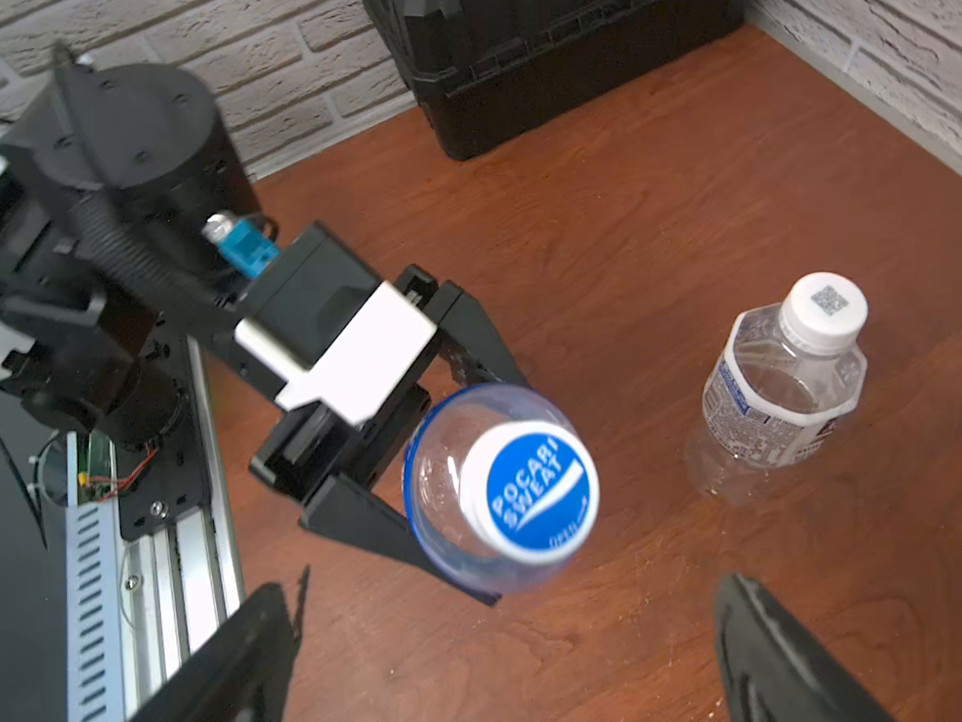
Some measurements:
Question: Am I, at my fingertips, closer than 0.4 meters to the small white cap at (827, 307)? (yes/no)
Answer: Yes.

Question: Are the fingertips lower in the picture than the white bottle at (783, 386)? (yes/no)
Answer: Yes.

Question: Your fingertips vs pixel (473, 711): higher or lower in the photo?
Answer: In the photo, the fingertips appear higher than pixel (473, 711).

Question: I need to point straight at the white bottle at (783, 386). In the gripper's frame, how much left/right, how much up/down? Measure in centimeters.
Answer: Shift 12.7 centimeters right and 6.0 centimeters down.

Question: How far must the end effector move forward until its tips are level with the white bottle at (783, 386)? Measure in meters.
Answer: I'd say 0.151 meters.

